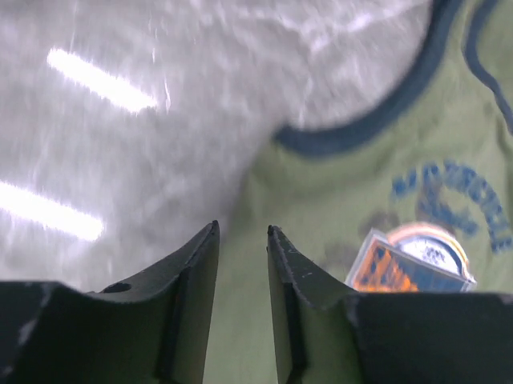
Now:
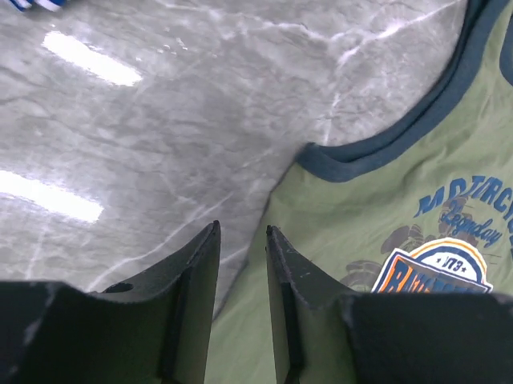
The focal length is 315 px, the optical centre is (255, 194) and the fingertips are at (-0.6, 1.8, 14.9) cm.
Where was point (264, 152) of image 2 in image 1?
[240, 130]
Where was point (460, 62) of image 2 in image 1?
[426, 54]
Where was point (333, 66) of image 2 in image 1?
[306, 54]
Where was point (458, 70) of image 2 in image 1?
[424, 61]
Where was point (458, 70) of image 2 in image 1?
[425, 61]
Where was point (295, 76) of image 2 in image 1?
[270, 60]
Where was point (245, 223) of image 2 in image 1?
[223, 200]
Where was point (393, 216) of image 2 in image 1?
[369, 199]
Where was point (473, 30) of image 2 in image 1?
[436, 25]
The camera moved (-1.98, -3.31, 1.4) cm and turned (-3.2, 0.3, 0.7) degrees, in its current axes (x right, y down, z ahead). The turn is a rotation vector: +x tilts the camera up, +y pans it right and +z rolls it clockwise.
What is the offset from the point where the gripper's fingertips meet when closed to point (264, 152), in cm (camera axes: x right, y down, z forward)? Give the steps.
In image 1: (240, 130)
Lens distortion: small
Corrected for the turn = (240, 130) rotated by (3.2, -0.3, -0.7) degrees = (237, 112)
Disparity in y = 112 − 152 = -40 px
Pixels from centre = 112 − 194 = -82 px
Depth = (focal length × move down − pixels from centre × move ahead) / disparity = (315 × (-3.31) − (-82) × 1.4) / (-40) = (-1042.65 − (-114.8)) / (-40) = -927.85 / (-40) = 23.2 cm
Right of the camera = (x − centre x) × depth / focal length = (264 − 255) × 23.2 / 315 = 0.7 cm
Down from the camera = (y − centre y) × depth / focal length = (152 − 194) × 23.2 / 315 = -3.1 cm
From the fingertips = (right, down, depth) − fingertips = (0.7, -3.1, 23.2) − (-0.6, 1.8, 14.9) = (1.3, -4.9, 8.3) cm
Would the fingertips close on that exact spot? no
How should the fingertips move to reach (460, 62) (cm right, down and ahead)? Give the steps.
In image 1: (426, 54)
Lens distortion: small
Corrected for the turn = (426, 54) rotated by (3.2, -0.3, -0.7) degrees = (427, 31)
Disparity in x = 427 − 460 = -33 px
Pixels from centre = 427 − 255 = 172 px
Depth = (focal length × move right − pixels from centre × move ahead) / disparity = (315 × (-1.98) − 172 × 1.4) / (-33) = (-623.7 − 240.8) / (-33) = -864.5 / (-33) = 26.2 cm
Right of the camera ≈ 17.3 cm
Down from the camera ≈ -11.1 cm
From the fingertips = (right, down, depth) − fingertips = (17.3, -11.1, 26.2) − (-0.6, 1.8, 14.9) = (17.9, -12.9, 11.3) cm
Would the fingertips close on that exact spot? no
